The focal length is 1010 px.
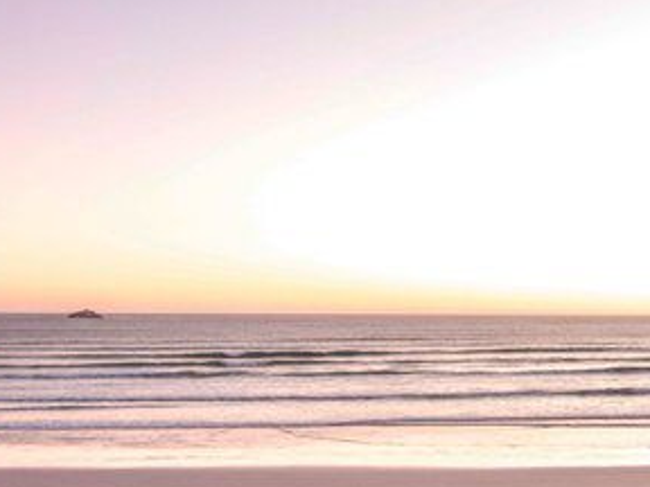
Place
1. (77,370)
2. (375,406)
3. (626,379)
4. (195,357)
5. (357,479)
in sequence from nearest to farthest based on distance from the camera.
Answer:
(357,479)
(375,406)
(626,379)
(77,370)
(195,357)

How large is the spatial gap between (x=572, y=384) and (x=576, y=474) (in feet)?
81.4

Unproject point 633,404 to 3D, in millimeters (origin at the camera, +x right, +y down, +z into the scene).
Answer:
(10861, 5737, 34606)

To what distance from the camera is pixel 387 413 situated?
32936mm

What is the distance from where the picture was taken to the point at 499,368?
53.7m

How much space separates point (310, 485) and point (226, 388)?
25.6m

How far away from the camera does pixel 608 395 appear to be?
125ft

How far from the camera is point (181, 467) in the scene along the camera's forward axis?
840 inches

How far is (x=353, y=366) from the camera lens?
57.1 m

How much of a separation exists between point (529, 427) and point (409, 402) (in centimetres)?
856

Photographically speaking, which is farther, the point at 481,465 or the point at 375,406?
the point at 375,406

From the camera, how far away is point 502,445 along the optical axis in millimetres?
24714

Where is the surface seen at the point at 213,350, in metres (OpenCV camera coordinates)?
(-7.66, 7.80, 75.66)

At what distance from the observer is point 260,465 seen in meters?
21.5

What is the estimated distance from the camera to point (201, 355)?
69.5 metres

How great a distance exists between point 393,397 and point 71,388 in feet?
44.3

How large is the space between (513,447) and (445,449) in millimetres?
1705

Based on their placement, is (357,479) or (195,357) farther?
(195,357)

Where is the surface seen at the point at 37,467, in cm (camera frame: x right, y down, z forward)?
(-561, 456, 2180)

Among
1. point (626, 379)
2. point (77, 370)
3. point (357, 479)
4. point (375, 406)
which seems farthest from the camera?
point (77, 370)

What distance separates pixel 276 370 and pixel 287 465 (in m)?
33.4

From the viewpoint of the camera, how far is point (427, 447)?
24.4m

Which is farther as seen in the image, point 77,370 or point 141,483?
point 77,370
